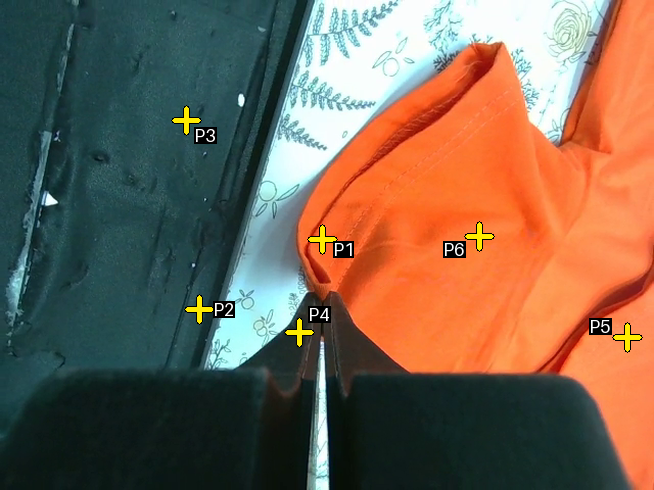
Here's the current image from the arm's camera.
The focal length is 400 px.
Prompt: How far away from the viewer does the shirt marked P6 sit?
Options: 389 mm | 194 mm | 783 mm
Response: 194 mm

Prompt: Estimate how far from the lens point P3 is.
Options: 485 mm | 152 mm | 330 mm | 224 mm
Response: 152 mm

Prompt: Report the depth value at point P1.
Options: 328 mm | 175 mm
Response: 175 mm

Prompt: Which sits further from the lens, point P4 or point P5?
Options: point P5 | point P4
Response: point P5

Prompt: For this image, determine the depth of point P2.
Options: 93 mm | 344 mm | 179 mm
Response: 179 mm

